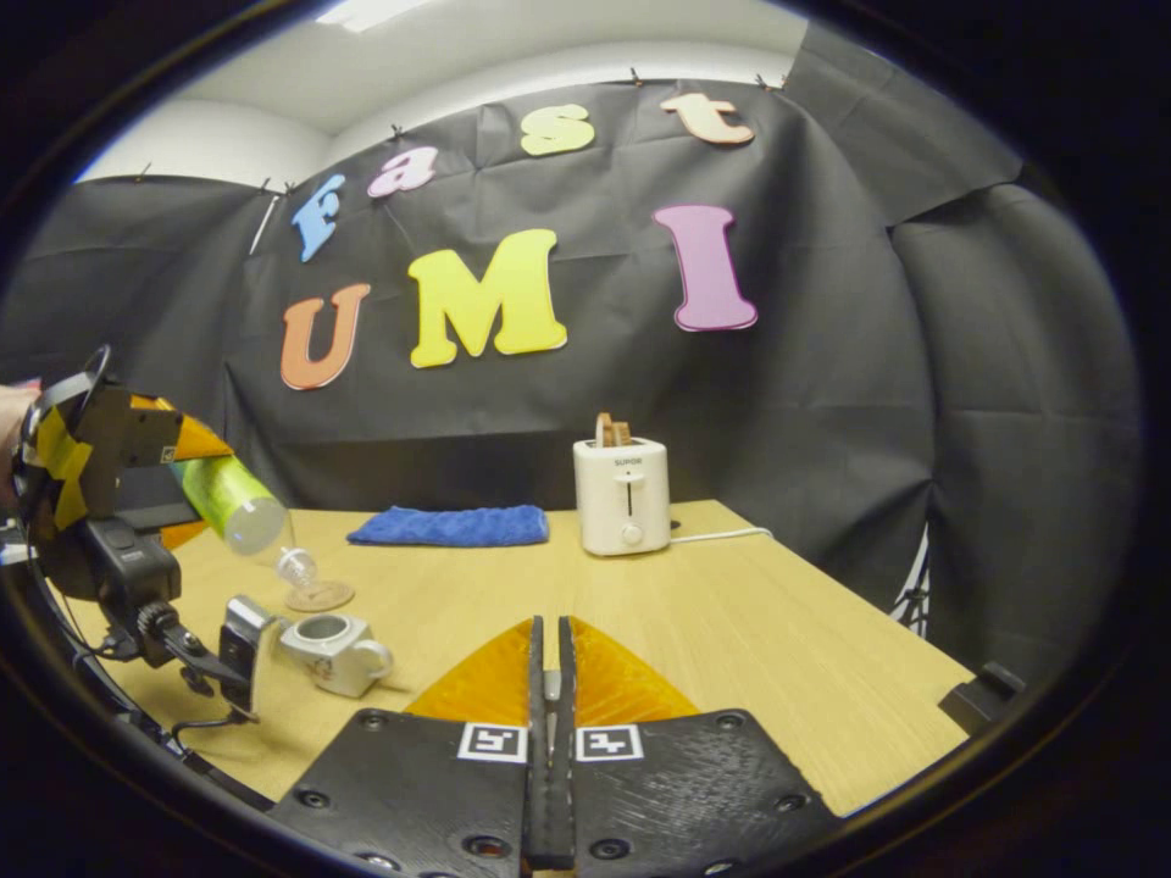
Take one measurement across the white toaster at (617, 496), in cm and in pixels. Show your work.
Actual size ~ 12.7 cm
Edges: (576, 499), (668, 493)
Size in pixels = sqrt((668 - 576)**2 + (499 - 493)**2) = 92 px
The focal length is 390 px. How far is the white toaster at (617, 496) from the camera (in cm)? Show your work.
Depth = focal length * actual size / size in pixels = 390 * 12.7 / 92 = 53.8 cm
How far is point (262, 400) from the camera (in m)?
0.88
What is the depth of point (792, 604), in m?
0.31
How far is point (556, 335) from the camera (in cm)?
73.6
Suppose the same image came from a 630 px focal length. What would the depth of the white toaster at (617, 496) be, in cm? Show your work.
Depth = focal length * actual size / size in pixels = 630 * 12.7 / 92 = 87.0 cm
